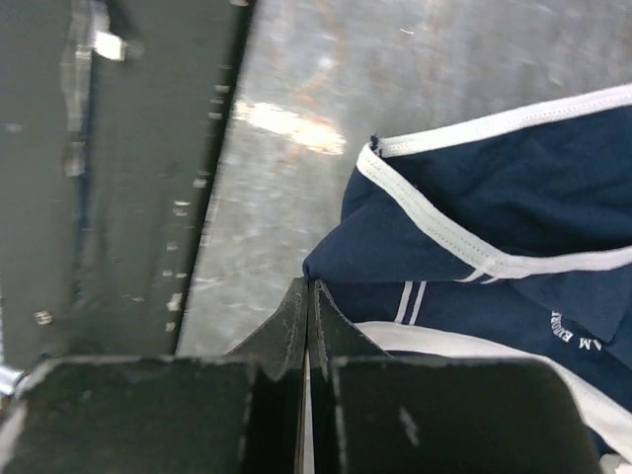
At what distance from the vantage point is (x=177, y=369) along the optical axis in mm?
34

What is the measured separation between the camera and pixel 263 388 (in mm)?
41

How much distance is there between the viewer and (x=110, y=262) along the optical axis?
207 mm

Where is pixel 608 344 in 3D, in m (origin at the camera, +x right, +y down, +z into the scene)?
(0.119, 0.043, 0.154)

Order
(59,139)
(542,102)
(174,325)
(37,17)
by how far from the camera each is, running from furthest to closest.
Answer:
1. (174,325)
2. (59,139)
3. (37,17)
4. (542,102)

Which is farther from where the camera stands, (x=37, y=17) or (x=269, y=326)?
(x=37, y=17)

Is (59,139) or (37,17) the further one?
(59,139)

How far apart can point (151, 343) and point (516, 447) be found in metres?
0.230

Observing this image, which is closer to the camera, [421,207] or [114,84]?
[421,207]

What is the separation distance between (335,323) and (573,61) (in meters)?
0.121

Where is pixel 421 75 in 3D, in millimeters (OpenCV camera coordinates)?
(40, -60, 143)

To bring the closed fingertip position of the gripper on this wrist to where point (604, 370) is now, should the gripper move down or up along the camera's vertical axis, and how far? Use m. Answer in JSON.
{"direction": "down", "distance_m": 0.035}

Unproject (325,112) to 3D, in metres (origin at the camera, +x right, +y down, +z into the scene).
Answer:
(0.004, -0.051, 0.155)

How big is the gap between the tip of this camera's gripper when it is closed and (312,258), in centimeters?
1.3

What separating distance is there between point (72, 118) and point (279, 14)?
0.108m

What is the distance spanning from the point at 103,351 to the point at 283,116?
18.4 cm

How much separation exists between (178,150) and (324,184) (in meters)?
0.068

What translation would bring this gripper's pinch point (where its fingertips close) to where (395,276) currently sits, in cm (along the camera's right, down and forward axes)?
(3.3, -0.6, 0.1)

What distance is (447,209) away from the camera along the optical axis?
152 mm

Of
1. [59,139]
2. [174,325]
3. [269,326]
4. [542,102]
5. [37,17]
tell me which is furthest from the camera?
[174,325]

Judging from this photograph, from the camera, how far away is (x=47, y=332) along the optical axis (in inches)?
9.28

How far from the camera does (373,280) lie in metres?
0.151

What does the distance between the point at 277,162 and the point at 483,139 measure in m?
0.082

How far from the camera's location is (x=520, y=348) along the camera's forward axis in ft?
0.541

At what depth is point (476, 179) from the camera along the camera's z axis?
146mm

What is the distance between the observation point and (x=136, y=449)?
30mm

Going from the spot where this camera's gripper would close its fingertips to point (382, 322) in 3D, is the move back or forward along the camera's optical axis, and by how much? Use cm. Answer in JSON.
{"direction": "forward", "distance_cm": 2.2}
